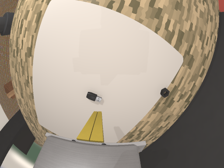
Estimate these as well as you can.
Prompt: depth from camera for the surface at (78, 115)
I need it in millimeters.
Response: ~226 millimeters

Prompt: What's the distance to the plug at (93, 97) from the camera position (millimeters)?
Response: ~184 millimeters

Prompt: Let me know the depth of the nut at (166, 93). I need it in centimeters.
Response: ~18.1 centimeters

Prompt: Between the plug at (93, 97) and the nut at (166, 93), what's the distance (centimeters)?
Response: ~16.6 centimeters

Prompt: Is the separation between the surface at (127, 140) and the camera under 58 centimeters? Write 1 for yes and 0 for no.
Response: 1

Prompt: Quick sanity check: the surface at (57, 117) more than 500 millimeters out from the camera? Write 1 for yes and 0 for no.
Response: 0

